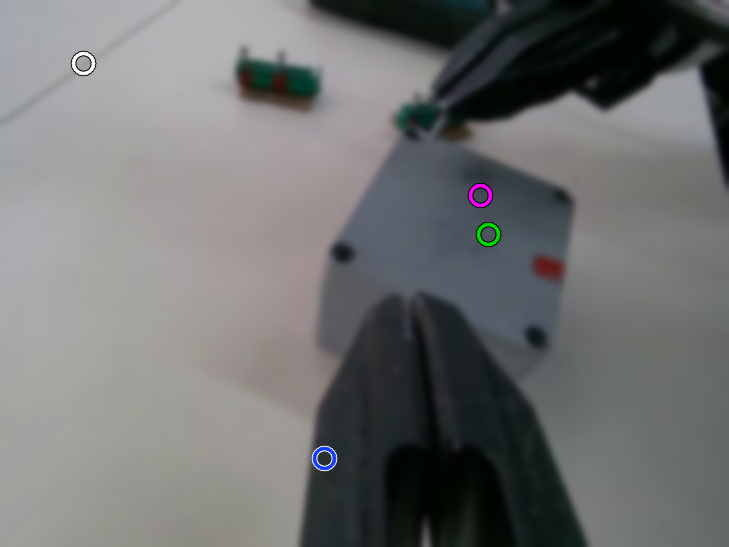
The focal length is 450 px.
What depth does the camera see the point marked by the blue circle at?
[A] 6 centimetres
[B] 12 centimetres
[A]
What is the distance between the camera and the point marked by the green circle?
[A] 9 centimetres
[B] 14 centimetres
[B]
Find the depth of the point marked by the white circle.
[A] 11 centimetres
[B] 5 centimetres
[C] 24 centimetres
[C]
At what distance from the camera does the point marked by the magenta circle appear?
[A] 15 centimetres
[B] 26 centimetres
[A]
